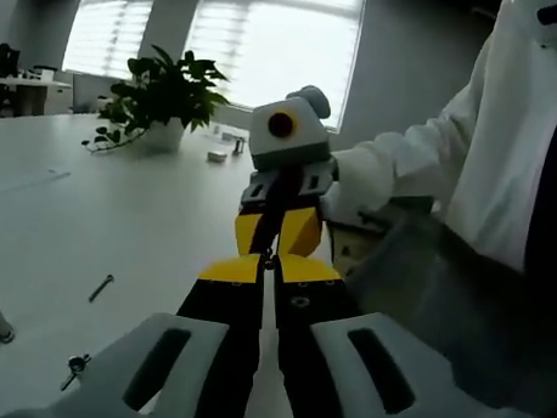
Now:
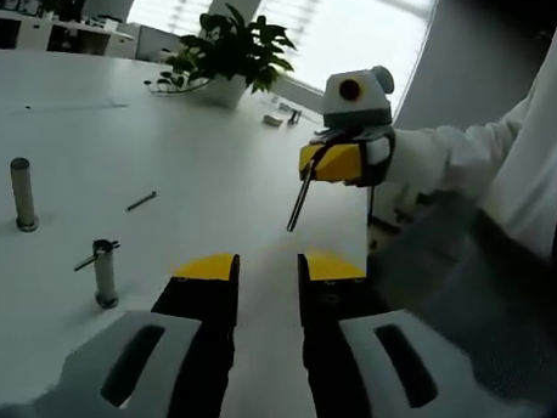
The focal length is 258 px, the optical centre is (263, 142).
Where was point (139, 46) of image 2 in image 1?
[74, 97]
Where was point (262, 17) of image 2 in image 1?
[189, 52]
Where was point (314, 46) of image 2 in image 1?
[248, 68]
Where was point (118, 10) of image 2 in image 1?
[52, 58]
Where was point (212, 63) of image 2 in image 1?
[145, 111]
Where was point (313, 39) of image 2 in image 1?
[245, 60]
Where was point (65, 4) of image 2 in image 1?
[0, 58]
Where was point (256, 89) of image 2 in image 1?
[195, 126]
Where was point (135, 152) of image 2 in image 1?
[84, 230]
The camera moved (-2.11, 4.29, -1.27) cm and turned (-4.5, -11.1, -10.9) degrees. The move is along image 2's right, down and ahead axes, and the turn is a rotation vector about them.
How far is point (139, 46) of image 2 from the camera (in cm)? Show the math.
In image 1: (74, 97)
Lens distortion: too large to triangulate
Depth: about 147.9 cm
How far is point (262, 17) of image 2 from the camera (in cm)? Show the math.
In image 1: (189, 52)
Lens distortion: too large to triangulate
Depth: about 87.1 cm
